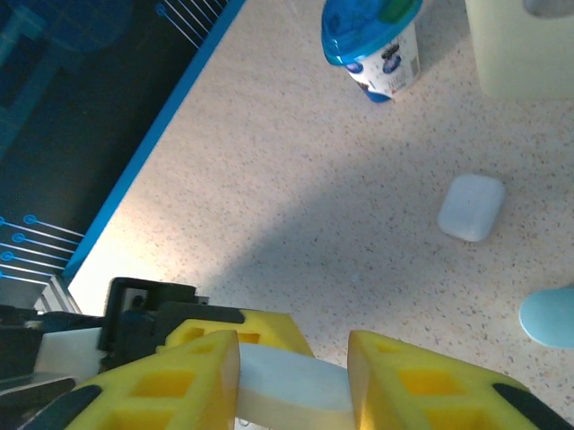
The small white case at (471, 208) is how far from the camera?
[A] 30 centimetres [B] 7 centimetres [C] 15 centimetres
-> [A]
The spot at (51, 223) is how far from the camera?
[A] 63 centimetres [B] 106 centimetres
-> [A]
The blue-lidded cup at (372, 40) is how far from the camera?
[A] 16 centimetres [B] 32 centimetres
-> [B]
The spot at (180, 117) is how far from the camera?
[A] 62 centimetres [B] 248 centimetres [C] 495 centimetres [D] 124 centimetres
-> [A]
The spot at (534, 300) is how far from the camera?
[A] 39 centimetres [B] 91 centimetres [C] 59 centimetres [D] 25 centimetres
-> [D]
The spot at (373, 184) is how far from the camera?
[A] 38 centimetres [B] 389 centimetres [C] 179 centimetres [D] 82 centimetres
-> [A]
